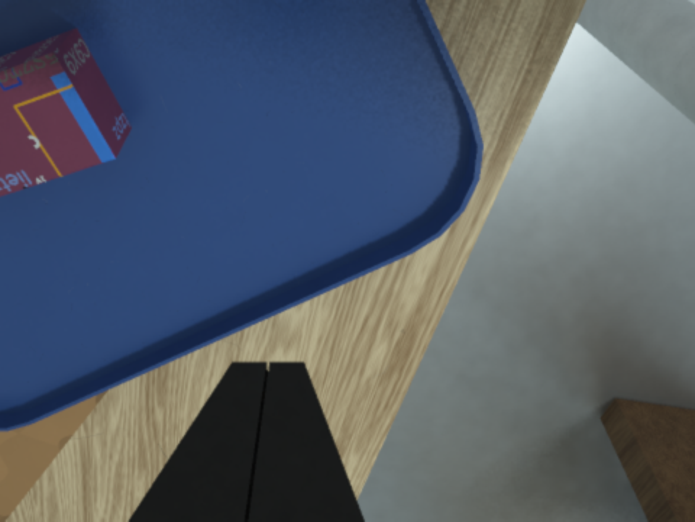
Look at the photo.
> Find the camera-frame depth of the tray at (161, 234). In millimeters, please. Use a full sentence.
In camera coordinates, the tray at (161, 234) has a depth of 261 mm.
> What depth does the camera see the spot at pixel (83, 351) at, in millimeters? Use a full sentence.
The z-distance from the camera to the spot at pixel (83, 351) is 301 mm.
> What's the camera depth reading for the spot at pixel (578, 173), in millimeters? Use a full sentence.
The camera depth at the spot at pixel (578, 173) is 1082 mm.
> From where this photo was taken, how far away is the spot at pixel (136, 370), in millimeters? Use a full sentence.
From where the picture was taken, the spot at pixel (136, 370) is about 299 mm away.
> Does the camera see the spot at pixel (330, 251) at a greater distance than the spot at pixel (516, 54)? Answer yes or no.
yes
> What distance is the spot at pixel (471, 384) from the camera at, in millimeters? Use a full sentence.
The z-distance from the camera to the spot at pixel (471, 384) is 1393 mm.
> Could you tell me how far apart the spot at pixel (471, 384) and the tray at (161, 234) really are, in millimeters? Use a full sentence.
The tray at (161, 234) lies at a distance from the spot at pixel (471, 384) of about 1219 mm.
